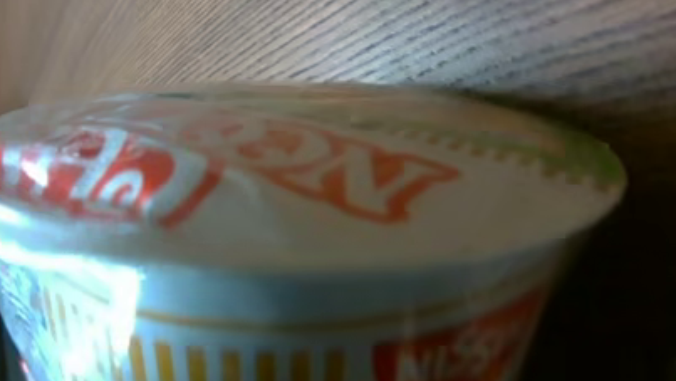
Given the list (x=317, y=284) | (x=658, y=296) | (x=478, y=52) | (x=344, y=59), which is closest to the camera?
(x=317, y=284)

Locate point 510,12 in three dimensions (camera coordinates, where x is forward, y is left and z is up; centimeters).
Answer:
(10.9, -3.3, 3.4)

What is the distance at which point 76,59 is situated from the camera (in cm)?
35.7

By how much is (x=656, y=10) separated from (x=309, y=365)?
78 mm

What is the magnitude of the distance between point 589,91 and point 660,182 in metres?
0.019

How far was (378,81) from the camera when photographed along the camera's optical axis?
137 millimetres

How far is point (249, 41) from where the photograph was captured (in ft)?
0.599

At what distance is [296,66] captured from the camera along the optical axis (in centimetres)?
16.3

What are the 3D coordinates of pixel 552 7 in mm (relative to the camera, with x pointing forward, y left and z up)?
(103, -38, 33)

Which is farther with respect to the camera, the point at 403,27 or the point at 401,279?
the point at 403,27

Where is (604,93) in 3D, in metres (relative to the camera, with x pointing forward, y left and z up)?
(0.096, -0.045, 0.016)

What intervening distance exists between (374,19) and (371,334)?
0.329 ft

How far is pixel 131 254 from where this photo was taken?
0.174 ft

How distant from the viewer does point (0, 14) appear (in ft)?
1.958

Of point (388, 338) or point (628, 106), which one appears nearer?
point (388, 338)

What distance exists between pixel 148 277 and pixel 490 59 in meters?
0.085

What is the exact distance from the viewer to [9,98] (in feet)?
1.919

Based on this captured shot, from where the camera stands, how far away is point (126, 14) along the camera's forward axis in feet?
0.902

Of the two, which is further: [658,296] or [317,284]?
[658,296]

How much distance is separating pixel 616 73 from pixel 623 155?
0.54 inches

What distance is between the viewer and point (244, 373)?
0.052 metres

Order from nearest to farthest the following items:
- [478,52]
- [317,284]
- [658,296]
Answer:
[317,284]
[658,296]
[478,52]
